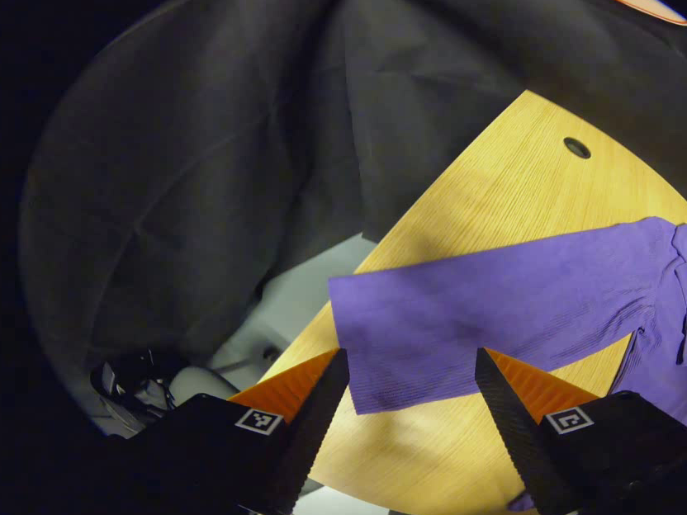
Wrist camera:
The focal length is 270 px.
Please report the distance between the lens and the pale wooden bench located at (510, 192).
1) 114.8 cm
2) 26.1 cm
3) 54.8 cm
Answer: 2
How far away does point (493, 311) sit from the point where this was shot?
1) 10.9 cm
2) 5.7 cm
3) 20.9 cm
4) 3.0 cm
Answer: 3
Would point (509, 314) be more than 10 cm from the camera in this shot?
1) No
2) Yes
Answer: 2
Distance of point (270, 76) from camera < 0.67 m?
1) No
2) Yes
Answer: 2
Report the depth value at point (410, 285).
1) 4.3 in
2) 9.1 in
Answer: 2
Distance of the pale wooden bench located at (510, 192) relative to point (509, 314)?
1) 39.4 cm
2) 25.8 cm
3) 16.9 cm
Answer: 3
